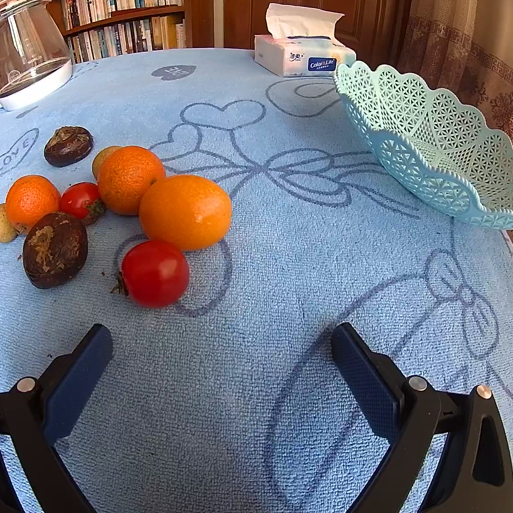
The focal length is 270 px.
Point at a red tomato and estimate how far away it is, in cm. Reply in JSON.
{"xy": [156, 273], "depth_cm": 10.4}
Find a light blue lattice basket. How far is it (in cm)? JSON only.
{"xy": [439, 147], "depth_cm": 19.9}
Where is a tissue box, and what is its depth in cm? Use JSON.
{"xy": [304, 56], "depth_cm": 27.4}
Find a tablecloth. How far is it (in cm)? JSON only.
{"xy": [266, 271], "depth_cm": 12.8}
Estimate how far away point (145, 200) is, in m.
0.123
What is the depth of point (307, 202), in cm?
15.6
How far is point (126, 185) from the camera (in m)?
0.130
